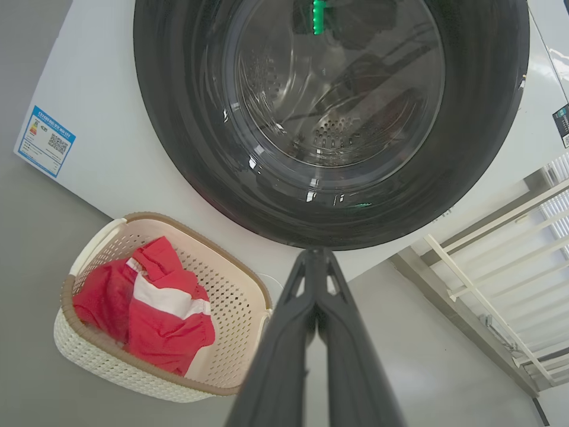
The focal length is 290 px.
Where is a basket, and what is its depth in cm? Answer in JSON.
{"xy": [242, 312], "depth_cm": 51.4}
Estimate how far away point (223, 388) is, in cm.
36.8
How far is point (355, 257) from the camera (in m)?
0.525
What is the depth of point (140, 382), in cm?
32.9
